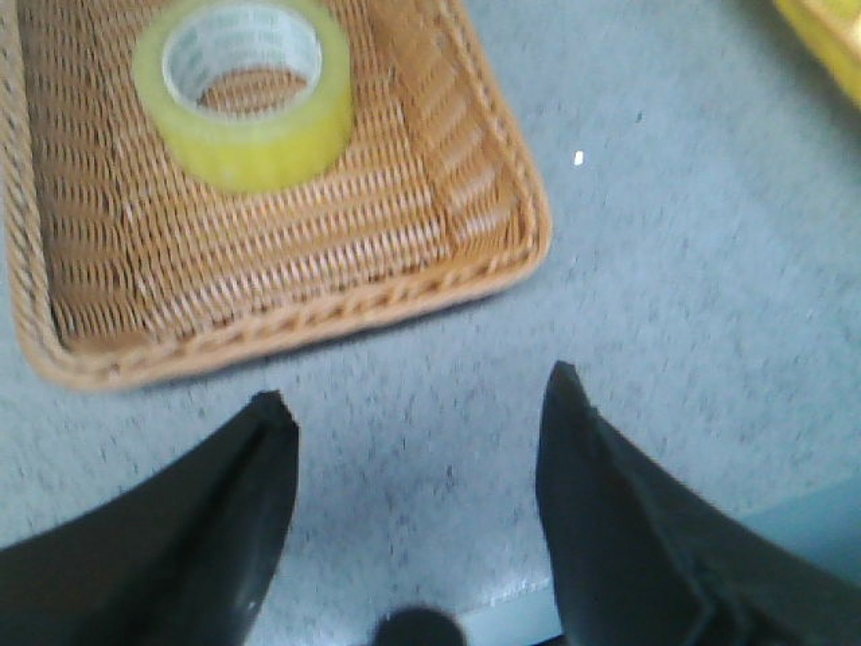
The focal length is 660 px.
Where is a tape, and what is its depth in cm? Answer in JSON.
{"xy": [202, 41], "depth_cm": 35.8}
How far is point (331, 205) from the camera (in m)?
0.371
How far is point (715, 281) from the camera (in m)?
0.382
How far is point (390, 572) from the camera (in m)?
0.311
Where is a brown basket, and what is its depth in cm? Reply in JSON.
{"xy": [151, 276], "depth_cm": 34.7}
